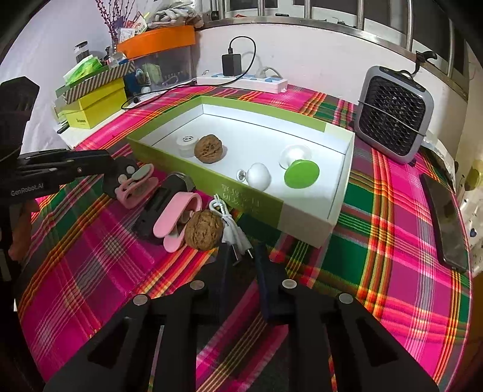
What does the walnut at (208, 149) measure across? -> about 1.1 inches
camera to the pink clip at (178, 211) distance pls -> about 5.0 inches
